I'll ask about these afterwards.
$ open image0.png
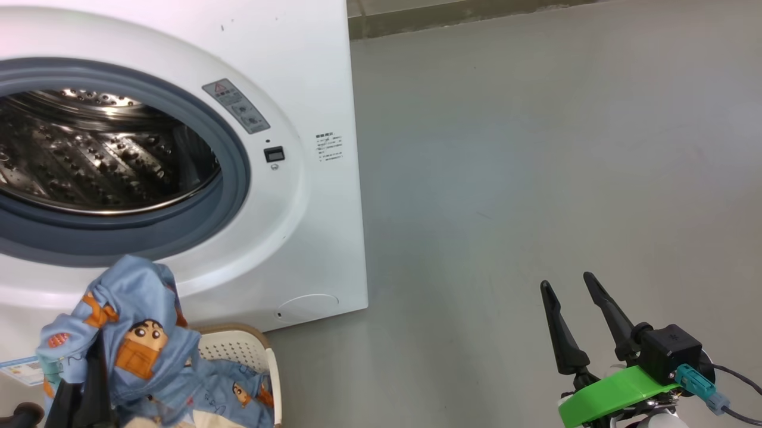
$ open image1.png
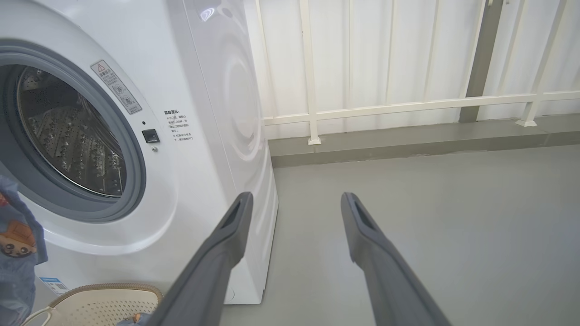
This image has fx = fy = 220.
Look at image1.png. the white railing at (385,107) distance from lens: 103.9 cm
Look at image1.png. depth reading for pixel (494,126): 106.4 cm
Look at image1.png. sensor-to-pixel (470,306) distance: 44.8 cm
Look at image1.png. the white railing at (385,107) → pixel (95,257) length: 114.2 cm
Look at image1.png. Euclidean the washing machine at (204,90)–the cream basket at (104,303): 55.0 cm
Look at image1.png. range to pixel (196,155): 32.9 cm
